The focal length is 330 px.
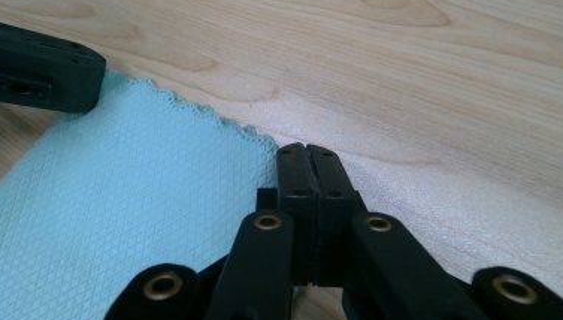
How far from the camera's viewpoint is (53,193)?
0.417ft

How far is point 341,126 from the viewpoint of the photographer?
122mm

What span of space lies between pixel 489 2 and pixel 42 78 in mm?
182

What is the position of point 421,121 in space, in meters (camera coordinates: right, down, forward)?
(0.051, -0.014, 0.119)

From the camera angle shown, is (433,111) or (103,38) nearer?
(433,111)

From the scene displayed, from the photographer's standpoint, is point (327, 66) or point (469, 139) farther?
point (327, 66)

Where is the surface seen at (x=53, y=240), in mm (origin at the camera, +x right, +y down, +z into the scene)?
(-86, 30, 119)

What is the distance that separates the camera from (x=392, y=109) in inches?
4.82

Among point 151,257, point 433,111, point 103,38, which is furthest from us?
point 103,38

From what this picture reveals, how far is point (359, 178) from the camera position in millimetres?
113

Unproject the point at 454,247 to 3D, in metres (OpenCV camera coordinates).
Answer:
(0.053, 0.027, 0.100)

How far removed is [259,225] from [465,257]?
0.069m

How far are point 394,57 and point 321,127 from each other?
4.3 cm

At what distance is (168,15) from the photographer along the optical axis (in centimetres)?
16.1

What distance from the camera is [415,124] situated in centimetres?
11.9

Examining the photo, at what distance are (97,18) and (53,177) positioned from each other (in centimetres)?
9.0

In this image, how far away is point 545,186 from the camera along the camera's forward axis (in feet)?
0.340

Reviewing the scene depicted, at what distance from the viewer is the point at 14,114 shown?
0.149 m

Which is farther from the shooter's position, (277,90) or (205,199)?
(277,90)

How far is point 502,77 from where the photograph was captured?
0.398ft

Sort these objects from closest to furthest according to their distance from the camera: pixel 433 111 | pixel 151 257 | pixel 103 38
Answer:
pixel 151 257
pixel 433 111
pixel 103 38

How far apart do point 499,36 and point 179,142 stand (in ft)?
0.437

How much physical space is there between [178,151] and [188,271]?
0.074 meters
